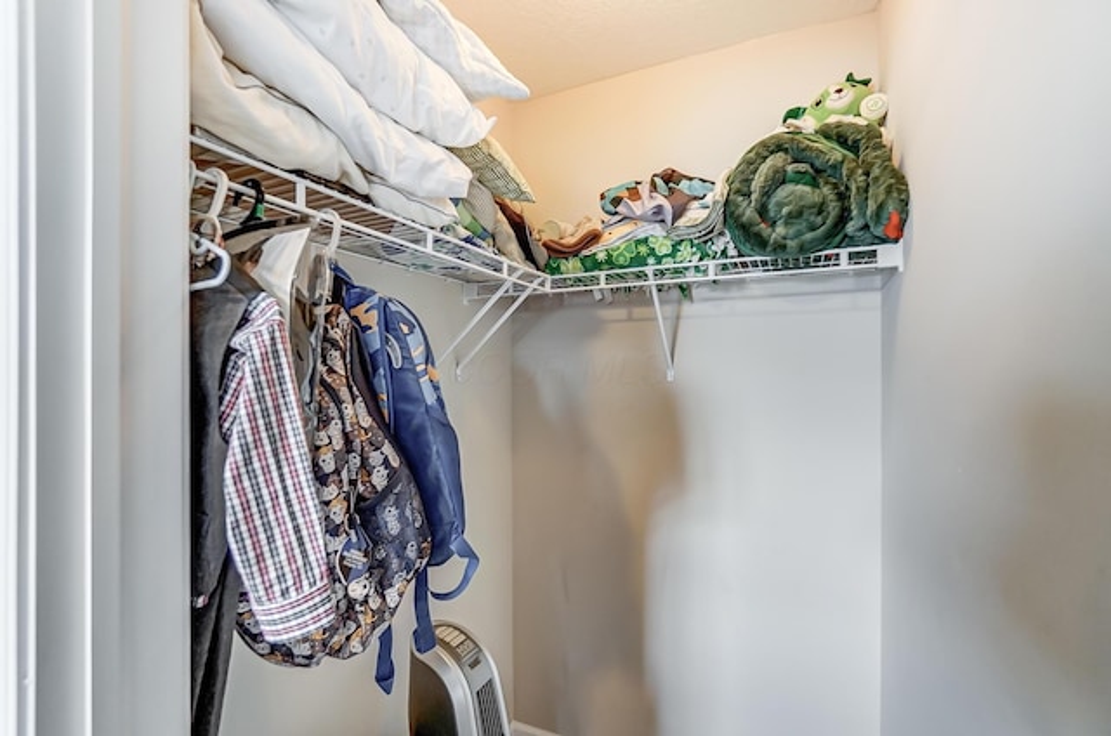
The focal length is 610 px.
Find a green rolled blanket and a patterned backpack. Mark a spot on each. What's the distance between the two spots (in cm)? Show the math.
Green rolled blanket: pixel (816, 193), depth: about 111.9 cm
Patterned backpack: pixel (354, 512), depth: about 77.7 cm
Difference in the image plane: about 89.4 cm
Depth difference = 111.9 - 77.7 = 34.2 cm
Total distance = sqrt(difference in the image plane^2 + depth difference^2) = sqrt(89.4^2 + 34.2^2) = 95.7 cm
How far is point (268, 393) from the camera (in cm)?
60.8
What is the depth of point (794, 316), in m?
1.43
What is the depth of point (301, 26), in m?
0.76
